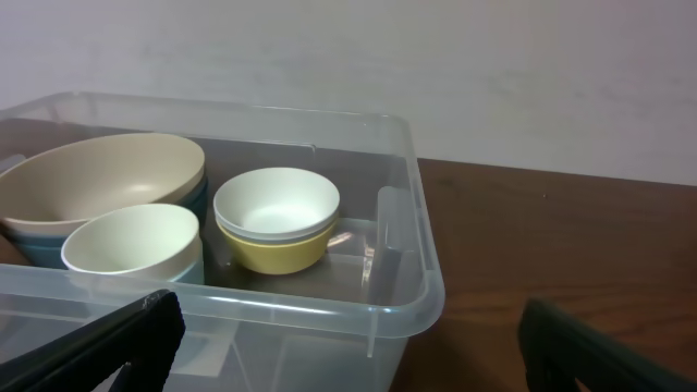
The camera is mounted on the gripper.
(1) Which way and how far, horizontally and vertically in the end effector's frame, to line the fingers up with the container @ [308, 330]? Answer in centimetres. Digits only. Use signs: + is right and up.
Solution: (-1.6, -4.3)
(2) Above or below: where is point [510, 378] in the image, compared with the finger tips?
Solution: below
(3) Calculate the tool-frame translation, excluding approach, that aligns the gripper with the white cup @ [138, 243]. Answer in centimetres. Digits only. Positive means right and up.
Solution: (-13.8, -5.5)
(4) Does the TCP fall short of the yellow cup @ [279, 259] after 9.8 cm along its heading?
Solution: yes
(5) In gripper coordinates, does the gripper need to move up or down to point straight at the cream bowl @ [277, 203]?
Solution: down
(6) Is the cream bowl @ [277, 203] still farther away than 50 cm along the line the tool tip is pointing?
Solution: no
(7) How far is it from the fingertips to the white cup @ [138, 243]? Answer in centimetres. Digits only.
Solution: 19.5
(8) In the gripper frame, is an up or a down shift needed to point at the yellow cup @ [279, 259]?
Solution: down
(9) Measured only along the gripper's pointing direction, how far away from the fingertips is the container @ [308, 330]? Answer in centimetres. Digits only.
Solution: 4.0
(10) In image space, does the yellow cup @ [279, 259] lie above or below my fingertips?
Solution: above
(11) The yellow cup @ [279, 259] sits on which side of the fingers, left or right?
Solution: left
